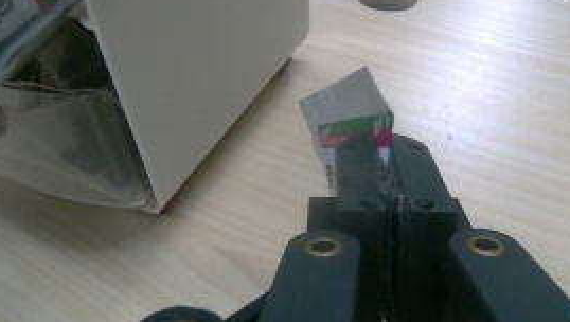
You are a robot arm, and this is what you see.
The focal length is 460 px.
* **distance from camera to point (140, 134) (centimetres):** 17
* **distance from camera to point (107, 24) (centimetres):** 14
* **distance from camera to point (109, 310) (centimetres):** 19
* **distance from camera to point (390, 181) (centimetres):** 9
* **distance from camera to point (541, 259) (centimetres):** 19
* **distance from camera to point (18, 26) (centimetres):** 12
